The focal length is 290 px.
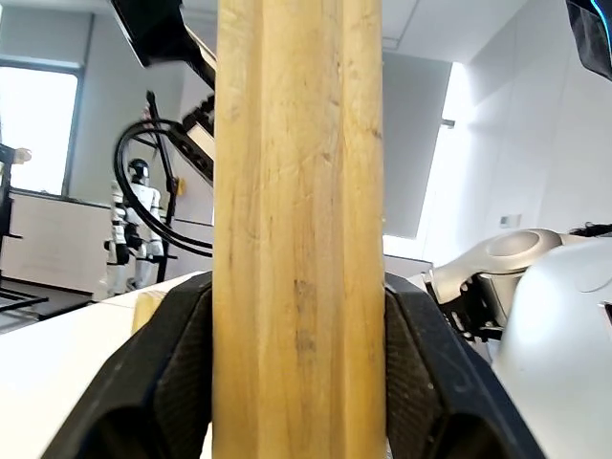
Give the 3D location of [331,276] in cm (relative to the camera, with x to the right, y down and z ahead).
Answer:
(0.6, 0.6, 6.6)

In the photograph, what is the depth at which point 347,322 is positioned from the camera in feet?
0.217

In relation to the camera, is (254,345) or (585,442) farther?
(585,442)

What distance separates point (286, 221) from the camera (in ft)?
0.217

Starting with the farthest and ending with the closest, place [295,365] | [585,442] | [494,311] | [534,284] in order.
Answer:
[494,311], [534,284], [585,442], [295,365]

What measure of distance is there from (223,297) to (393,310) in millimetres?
40

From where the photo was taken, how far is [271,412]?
0.064m

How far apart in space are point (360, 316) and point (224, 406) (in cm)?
3.7

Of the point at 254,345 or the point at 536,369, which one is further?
the point at 536,369

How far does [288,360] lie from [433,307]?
0.036m

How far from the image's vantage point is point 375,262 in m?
0.069

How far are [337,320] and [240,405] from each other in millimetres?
29

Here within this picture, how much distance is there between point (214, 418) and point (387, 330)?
0.149 ft

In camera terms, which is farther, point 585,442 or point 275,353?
point 585,442

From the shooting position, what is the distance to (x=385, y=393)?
0.068 m

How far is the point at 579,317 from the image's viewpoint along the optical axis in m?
0.146

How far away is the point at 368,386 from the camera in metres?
0.066

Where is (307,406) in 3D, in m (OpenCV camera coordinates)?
(0.000, 0.035, 0.064)

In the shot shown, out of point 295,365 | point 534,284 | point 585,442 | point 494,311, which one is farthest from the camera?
point 494,311

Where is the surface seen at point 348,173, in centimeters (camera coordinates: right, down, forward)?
(1.0, -1.8, 7.0)

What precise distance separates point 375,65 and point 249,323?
7.3 centimetres

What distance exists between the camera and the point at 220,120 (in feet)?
0.239

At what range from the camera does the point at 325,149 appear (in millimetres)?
69
